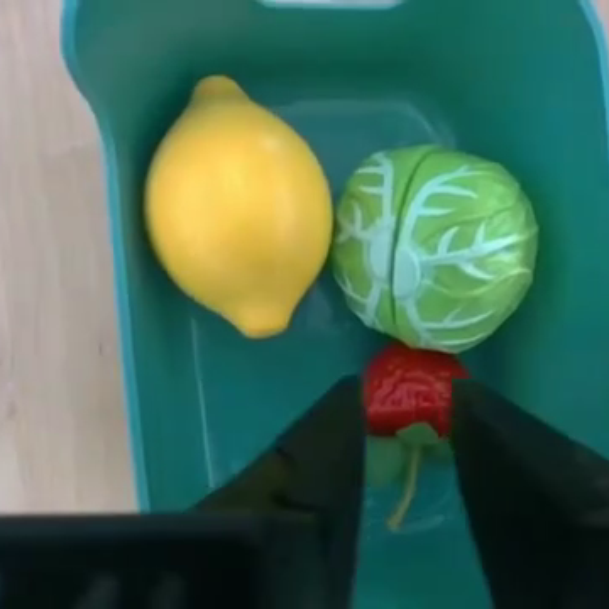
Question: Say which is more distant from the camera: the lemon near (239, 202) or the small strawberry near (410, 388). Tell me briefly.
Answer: The small strawberry.

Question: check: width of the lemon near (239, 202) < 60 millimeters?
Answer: yep

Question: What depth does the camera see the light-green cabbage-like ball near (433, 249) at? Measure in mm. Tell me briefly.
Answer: Around 116 millimeters.

